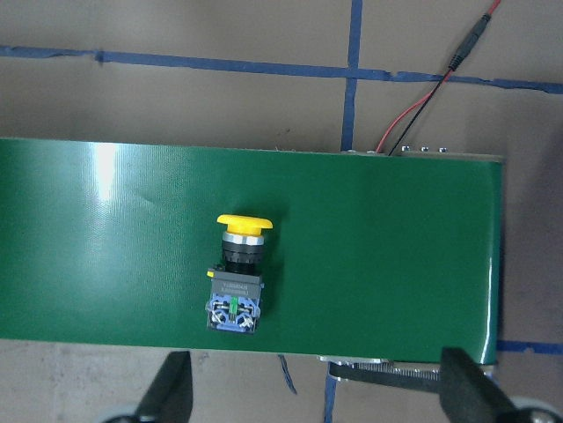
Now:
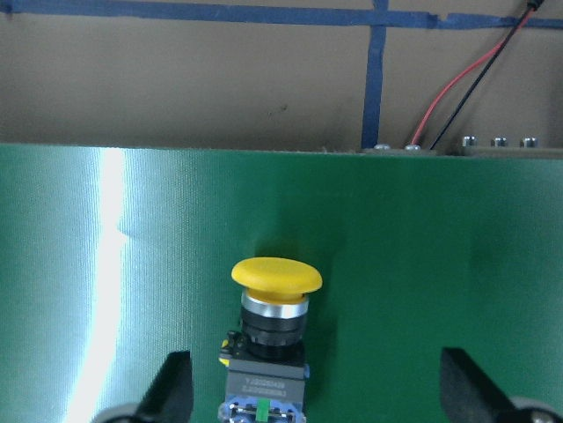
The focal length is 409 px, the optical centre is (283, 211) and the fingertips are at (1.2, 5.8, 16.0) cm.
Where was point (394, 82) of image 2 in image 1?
[362, 115]
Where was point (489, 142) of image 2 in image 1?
[418, 149]
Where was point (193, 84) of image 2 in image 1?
[223, 112]
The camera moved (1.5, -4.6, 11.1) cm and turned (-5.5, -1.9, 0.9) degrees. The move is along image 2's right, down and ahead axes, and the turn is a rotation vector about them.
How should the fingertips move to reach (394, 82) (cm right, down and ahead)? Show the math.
Match in image 1: (362, 115)
Lens distortion: small
Corrected for the turn = (362, 115) rotated by (5.5, 1.9, -0.9) degrees = (377, 70)
Parallax in x = 377 - 394 = -17 px
Pixels from centre = 377 - 283 = 94 px
Depth = (focal length · move right - pixels from centre · move ahead) / parallax = (409 · 1.5 - 94 · 11.1) / (-17) = (613.5 - 1043.4) / (-17) = -429.9 / (-17) = 25.3 cm
Right of the camera = (x - centre x) · depth / focal length = (394 - 283) · 25.3 / 409 = 6.9 cm
Down from the camera = (y - centre y) · depth / focal length = (82 - 211) · 25.3 / 409 = -8.0 cm
Offset = (right, down, depth) - fingertips = (6.9, -8.0, 25.3) - (1.2, 5.8, 16.0) = (5.7, -13.8, 9.3) cm
Between the fingers? no
